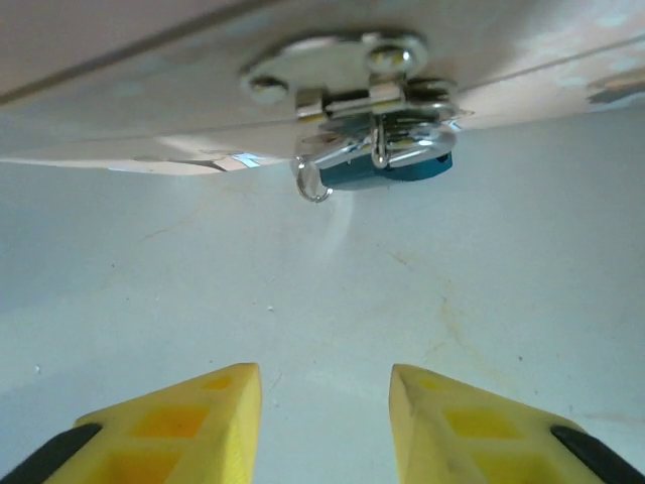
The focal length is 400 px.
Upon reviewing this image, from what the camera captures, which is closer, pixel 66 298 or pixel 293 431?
pixel 293 431

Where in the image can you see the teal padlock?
[398,166]

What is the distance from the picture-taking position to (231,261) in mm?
153

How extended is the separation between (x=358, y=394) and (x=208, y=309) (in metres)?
0.069

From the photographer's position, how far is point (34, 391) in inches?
9.14

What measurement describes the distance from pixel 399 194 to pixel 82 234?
0.163 meters

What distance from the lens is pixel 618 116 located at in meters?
0.093

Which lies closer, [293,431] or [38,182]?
[293,431]

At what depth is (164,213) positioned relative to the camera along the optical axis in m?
0.167

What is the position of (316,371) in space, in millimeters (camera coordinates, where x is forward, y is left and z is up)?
(139, 1, -46)

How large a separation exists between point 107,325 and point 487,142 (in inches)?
7.33

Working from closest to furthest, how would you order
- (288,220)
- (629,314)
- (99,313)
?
1. (629,314)
2. (288,220)
3. (99,313)

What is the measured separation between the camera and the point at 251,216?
0.480ft

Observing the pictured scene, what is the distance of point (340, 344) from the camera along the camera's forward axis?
13.4 centimetres

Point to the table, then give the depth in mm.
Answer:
(484, 304), 111 mm

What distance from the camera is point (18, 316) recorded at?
234 mm

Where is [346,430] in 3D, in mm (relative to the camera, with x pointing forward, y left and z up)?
(135, -9, -65)

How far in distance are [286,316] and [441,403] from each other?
0.079m

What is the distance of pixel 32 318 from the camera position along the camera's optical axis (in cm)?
22.6
